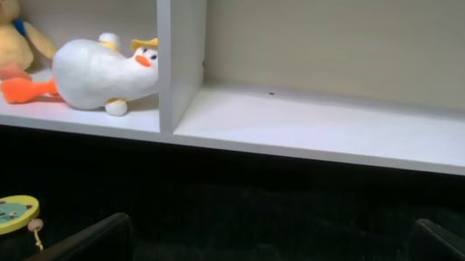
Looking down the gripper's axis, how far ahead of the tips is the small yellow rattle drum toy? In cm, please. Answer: 14cm
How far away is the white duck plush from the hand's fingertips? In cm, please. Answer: 28cm
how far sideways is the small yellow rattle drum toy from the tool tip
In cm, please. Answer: Left: 26cm
